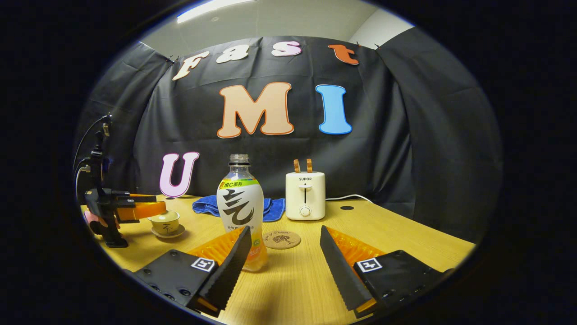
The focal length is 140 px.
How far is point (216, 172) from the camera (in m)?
0.736
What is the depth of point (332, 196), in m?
0.757
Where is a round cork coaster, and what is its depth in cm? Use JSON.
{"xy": [281, 239], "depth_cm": 32.0}
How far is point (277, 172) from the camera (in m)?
0.771
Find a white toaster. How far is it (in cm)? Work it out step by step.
Position in the image: (305, 197)
Endpoints: (285, 196), (325, 196)
Size in pixels = 325 - 285 = 40 px
Actual size ≈ 13.4 cm
Depth = focal length · actual size / size in pixels = 140 · 13.4 / 40 = 46.9 cm
